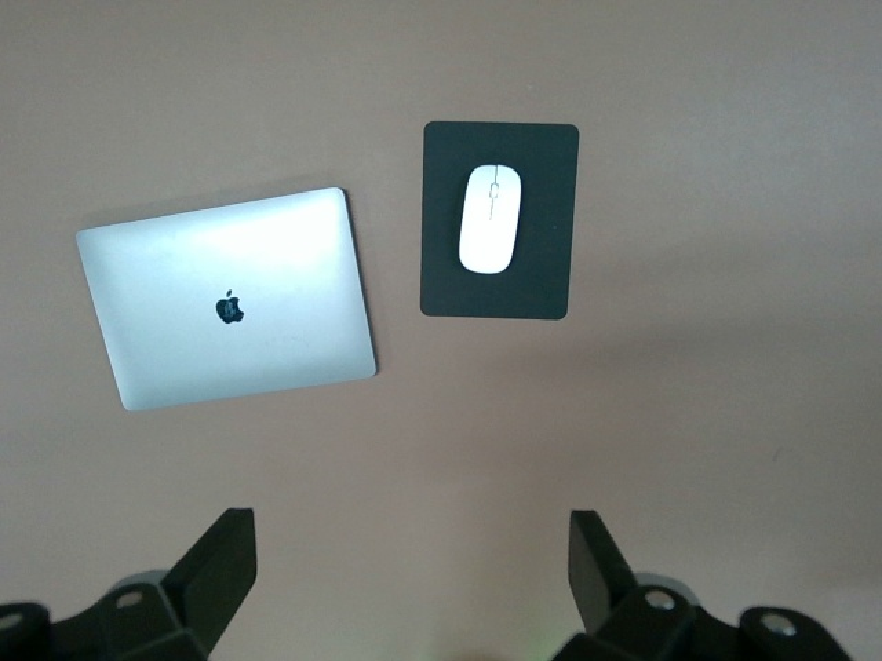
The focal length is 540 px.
Distance from the claw tips to the mouse is estimated at 17.4 inches.
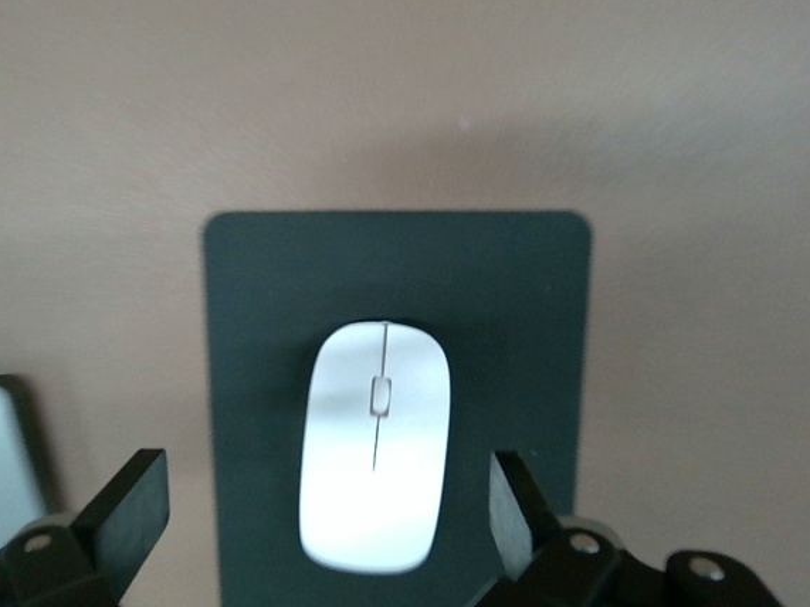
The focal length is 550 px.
Distance from the claw tips to the mouse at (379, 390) is estimated at 2.3 inches.
